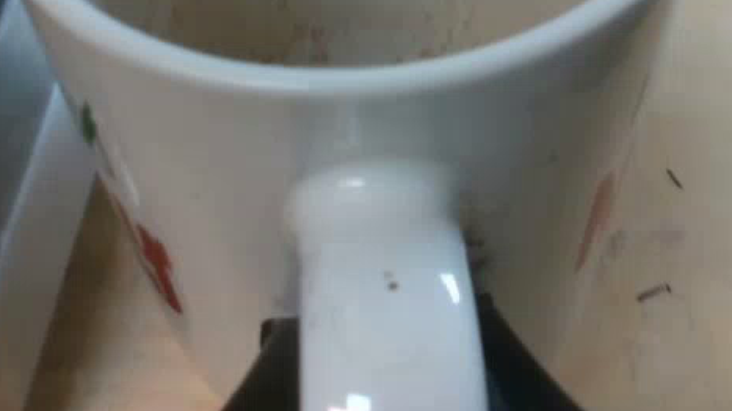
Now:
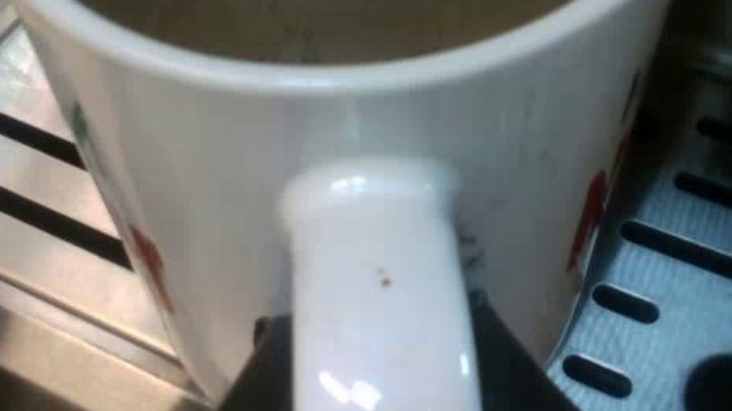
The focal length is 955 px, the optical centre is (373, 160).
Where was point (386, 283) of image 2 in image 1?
moved
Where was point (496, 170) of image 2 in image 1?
moved
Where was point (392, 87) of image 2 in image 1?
moved
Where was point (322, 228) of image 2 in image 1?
moved
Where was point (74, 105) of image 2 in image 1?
on the gripper
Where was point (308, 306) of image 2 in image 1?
moved
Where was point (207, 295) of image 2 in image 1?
moved
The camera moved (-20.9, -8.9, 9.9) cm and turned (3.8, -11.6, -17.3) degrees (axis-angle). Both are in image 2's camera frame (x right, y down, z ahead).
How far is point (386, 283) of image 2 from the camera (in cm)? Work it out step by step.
Match in image 1: it moved, so can't triangulate
Depth by eye ~ 9.1 cm
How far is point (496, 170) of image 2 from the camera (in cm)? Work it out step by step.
Match in image 1: it moved, so can't triangulate
Depth by eye ~ 11.0 cm
